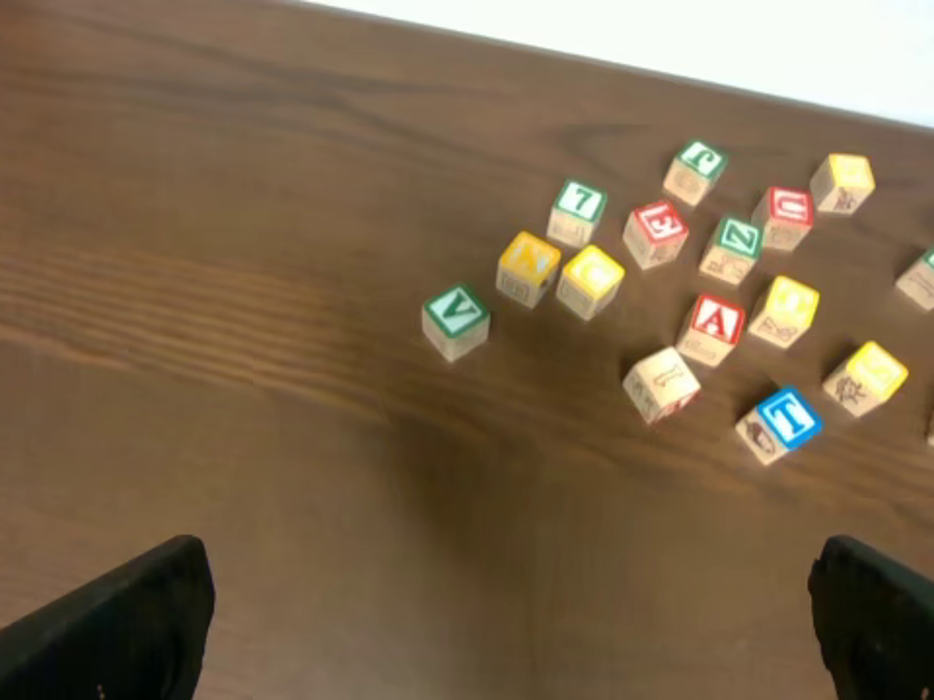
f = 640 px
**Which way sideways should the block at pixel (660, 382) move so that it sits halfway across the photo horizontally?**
left

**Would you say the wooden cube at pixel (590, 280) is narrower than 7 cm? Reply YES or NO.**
YES

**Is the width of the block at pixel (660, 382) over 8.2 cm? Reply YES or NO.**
NO

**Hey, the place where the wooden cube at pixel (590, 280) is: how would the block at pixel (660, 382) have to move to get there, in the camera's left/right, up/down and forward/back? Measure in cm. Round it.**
left: 4 cm; up: 6 cm; forward: 3 cm

